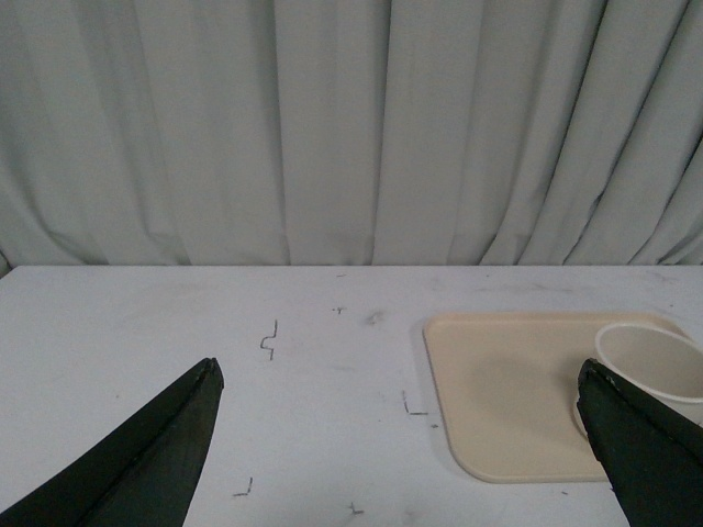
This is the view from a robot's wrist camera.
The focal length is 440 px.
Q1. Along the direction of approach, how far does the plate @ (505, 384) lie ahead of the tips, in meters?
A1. About 0.247 m.

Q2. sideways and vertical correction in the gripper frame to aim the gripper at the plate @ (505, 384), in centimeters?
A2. Right by 14.8 cm / down by 25.2 cm.

